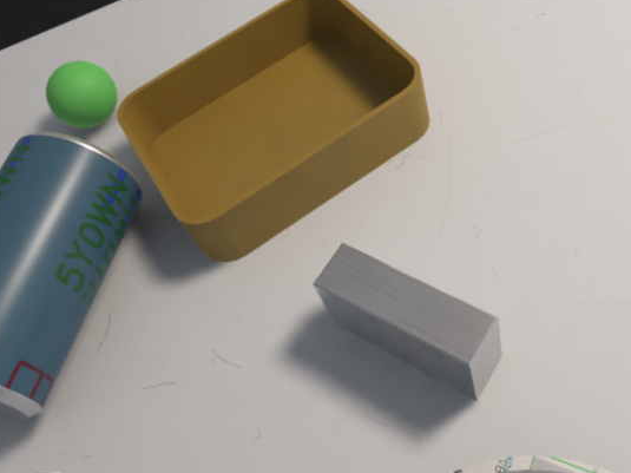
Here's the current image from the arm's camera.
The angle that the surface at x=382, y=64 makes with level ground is 89°.
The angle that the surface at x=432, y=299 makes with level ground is 0°.
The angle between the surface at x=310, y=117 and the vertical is 90°.
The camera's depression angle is 55°.
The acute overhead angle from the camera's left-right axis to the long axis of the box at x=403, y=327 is 36°.
